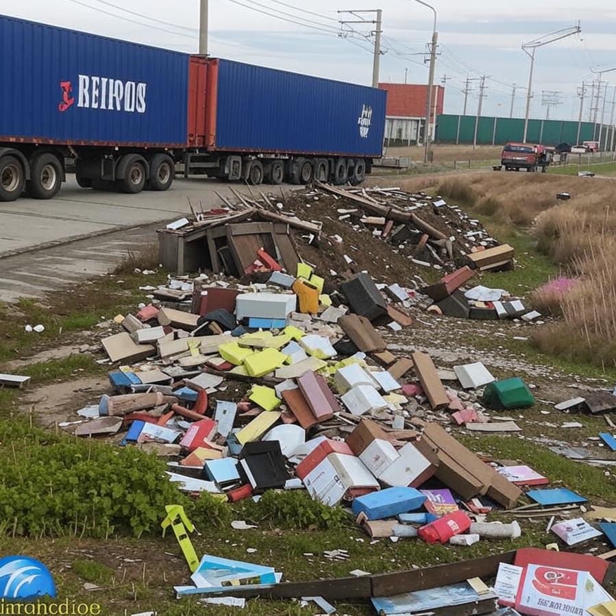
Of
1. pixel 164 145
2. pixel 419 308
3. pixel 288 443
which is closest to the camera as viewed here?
pixel 288 443

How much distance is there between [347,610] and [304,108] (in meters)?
27.2

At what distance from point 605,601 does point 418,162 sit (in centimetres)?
5467

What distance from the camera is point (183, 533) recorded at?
4.64 metres

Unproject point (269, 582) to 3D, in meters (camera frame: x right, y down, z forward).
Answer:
(-0.19, 1.38, 4.16)

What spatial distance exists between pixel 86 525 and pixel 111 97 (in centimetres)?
1827

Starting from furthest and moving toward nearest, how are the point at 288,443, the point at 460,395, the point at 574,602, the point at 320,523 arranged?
the point at 460,395
the point at 288,443
the point at 320,523
the point at 574,602

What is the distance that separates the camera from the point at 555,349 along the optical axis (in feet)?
33.5

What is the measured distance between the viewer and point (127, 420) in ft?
22.0

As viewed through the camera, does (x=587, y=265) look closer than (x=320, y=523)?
No

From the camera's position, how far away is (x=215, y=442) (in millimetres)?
6408

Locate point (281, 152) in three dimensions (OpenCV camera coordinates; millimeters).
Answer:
(-927, -5528, 29367)

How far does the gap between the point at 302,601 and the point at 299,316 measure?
18.9 ft

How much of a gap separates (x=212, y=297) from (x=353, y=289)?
2.28m

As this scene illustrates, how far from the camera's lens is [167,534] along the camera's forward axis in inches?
187

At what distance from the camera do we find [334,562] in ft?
15.1

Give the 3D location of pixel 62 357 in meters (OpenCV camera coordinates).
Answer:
(-2.55, 0.51, 8.57)

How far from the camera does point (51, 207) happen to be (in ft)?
60.3

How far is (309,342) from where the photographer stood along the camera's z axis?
838cm

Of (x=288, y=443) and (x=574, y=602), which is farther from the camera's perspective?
(x=288, y=443)

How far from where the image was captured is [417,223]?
16644 mm

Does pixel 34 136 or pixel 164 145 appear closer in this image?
pixel 34 136

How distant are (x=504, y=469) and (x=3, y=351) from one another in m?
5.24
